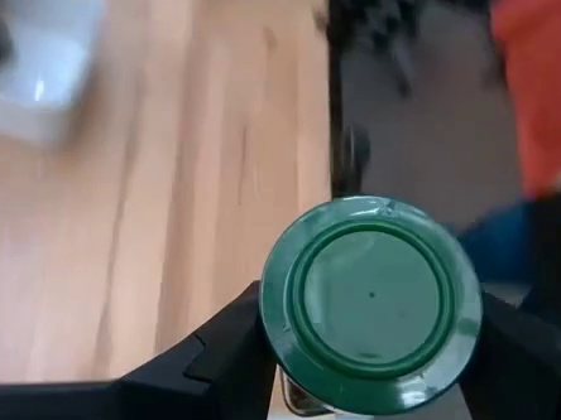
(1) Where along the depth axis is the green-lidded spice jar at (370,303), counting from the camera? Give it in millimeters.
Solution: 80mm
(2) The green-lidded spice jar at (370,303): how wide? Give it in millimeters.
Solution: 42mm
